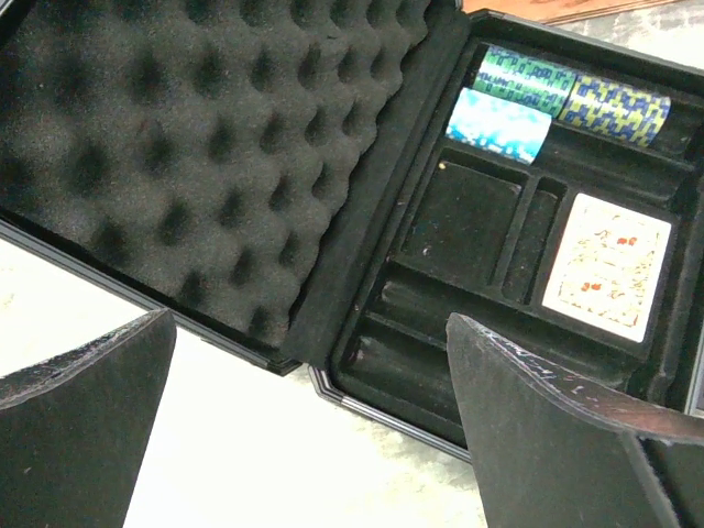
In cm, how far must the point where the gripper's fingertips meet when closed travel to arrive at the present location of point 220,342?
11.1

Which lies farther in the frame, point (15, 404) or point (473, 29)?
point (473, 29)

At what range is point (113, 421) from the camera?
105mm

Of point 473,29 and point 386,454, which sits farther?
point 473,29

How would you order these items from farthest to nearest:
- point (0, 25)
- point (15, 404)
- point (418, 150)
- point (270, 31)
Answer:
point (418, 150)
point (270, 31)
point (0, 25)
point (15, 404)

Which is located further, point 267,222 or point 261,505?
point 261,505

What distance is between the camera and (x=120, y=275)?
21.6cm

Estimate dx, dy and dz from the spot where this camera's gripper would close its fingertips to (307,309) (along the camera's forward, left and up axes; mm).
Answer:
(143, 14, -10)

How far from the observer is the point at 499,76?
1.204 ft

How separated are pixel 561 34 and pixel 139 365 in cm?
38.6

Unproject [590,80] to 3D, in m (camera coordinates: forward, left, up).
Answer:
(0.359, -0.176, 0.136)

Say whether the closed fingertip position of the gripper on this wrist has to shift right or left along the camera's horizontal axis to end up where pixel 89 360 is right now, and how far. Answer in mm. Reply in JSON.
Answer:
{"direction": "left", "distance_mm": 42}

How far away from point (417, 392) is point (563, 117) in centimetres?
23.4

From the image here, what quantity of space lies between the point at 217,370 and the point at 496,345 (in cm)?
26.8

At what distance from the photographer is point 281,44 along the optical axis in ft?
0.88

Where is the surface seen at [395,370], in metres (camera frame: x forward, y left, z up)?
(0.325, -0.029, -0.072)

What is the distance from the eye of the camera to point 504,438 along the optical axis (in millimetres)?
103

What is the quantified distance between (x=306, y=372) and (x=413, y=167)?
0.16 metres

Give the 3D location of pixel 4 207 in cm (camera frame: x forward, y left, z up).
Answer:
(17.2, 13.2, 2.2)

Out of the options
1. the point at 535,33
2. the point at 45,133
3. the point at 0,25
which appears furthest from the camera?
the point at 535,33

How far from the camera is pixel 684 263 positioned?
31.8 cm

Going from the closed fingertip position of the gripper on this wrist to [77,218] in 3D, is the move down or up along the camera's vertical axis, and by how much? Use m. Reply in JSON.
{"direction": "up", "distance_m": 0.038}

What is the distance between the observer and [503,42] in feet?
1.25

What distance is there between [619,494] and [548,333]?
0.28 meters

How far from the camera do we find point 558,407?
0.08 m

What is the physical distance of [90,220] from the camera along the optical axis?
19.9 cm

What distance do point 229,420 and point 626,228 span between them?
0.31 metres
